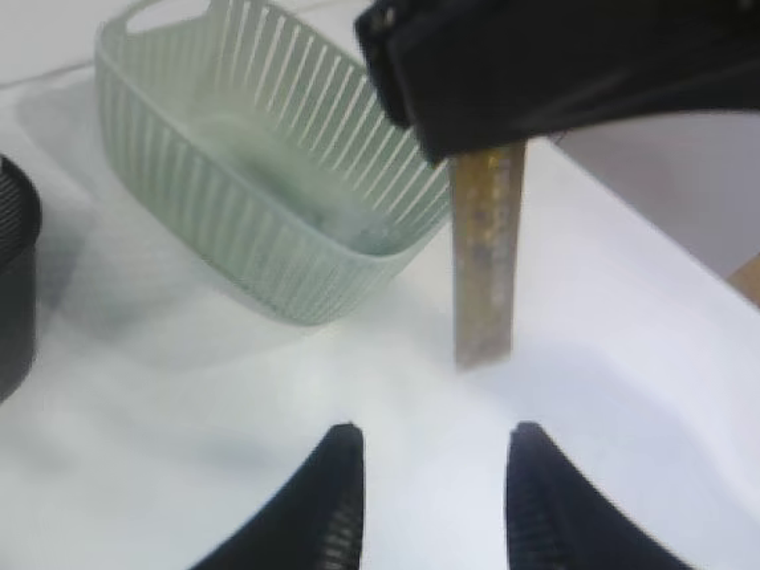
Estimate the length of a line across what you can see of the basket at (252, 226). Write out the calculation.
Actual span ~ 16.8 cm
Opposite edges: (174, 232), (344, 50)
Apparent span = sqrt((344 - 174)**2 + (232 - 50)**2) = 249 px
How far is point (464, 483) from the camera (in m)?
0.393
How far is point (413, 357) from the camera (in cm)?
43.4
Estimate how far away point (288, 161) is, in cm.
49.4
